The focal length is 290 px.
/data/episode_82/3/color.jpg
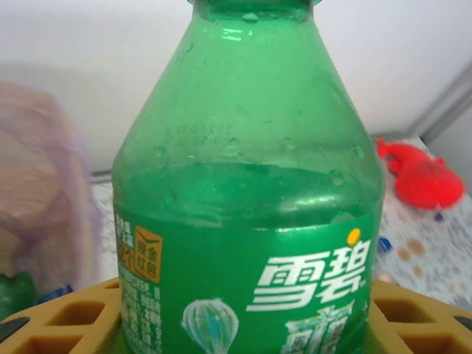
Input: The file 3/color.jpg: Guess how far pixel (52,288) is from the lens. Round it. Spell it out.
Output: thirty-seven centimetres
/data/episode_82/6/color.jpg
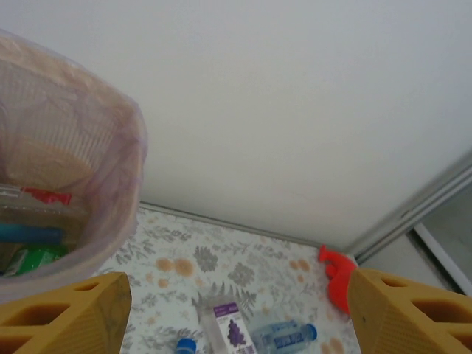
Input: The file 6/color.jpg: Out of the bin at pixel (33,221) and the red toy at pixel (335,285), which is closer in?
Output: the bin
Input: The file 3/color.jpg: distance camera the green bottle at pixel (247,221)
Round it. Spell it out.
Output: four centimetres
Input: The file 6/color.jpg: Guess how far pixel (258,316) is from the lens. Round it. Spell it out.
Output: fifty-eight centimetres
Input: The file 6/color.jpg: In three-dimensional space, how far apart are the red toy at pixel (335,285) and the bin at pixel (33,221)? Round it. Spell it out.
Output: sixty-six centimetres
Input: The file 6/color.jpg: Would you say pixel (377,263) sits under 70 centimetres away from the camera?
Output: no
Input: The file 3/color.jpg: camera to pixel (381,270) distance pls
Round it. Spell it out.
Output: fifty-four centimetres
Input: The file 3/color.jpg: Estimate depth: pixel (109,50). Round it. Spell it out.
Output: thirty-nine centimetres
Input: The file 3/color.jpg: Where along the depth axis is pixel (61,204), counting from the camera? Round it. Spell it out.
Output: thirty-four centimetres
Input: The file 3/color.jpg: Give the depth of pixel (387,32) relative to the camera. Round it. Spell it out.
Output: fifty-three centimetres
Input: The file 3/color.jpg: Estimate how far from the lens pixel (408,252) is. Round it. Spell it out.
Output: fifty-eight centimetres
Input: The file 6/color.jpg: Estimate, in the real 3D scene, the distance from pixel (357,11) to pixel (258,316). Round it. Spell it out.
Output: fifty-eight centimetres
